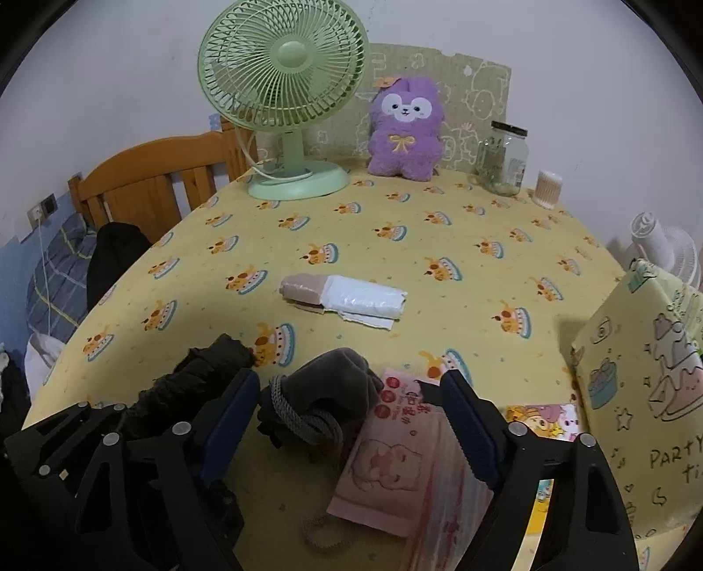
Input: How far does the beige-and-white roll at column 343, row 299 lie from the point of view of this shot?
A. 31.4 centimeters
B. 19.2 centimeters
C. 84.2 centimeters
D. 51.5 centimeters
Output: B
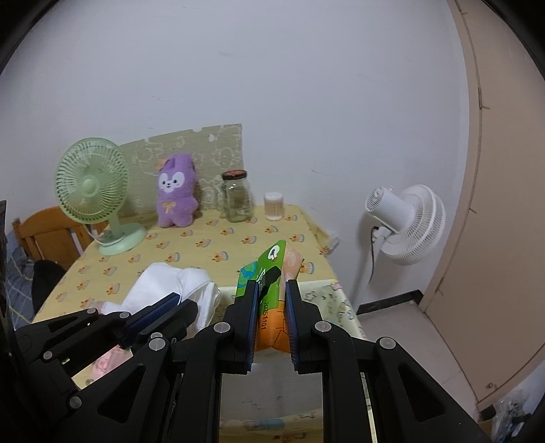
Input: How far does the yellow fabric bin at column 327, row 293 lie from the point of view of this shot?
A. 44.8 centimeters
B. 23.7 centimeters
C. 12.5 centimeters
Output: B
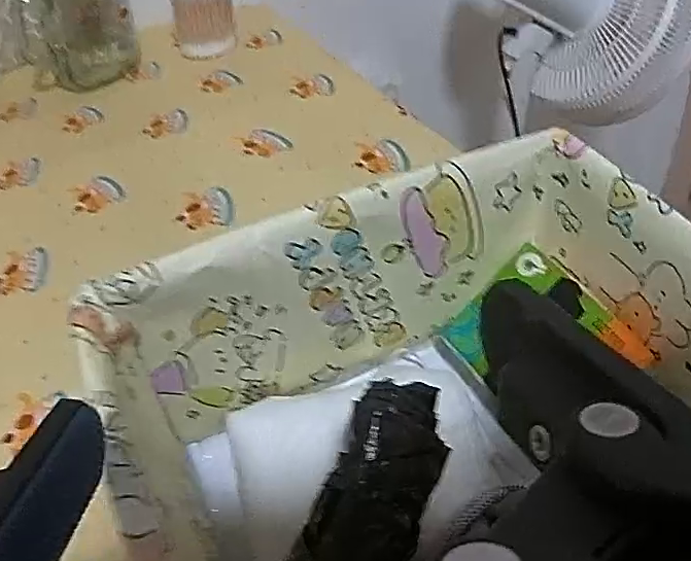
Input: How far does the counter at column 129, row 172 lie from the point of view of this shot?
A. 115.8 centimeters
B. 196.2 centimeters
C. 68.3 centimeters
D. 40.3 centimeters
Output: D
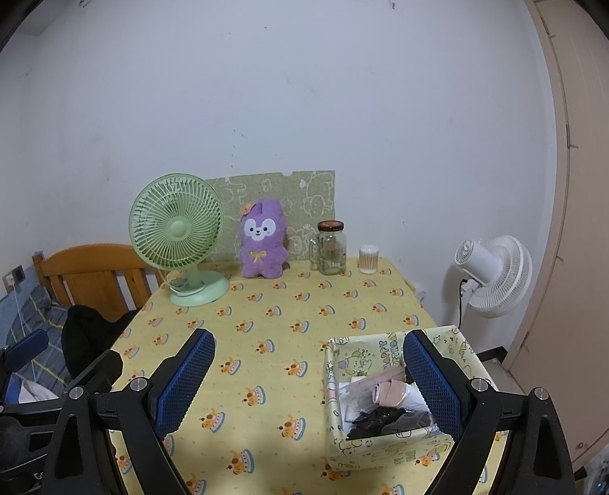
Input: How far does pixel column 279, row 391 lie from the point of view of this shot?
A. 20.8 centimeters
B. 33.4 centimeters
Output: B
